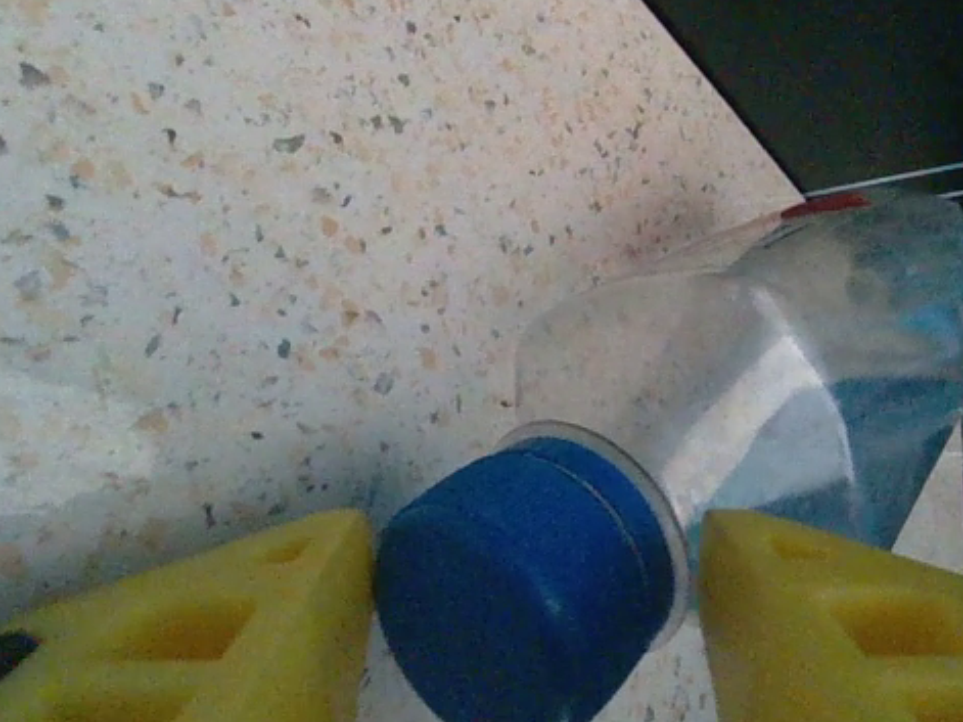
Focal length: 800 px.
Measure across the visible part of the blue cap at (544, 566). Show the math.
Real span ~ 3.3 cm
Opposite edges: (418, 693), (632, 479)
Span in pixels = sqrt((632 - 418)**2 + (693 - 479)**2) = 303 px
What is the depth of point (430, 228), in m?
0.128
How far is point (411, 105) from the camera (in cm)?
12.8
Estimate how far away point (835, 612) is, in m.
0.069
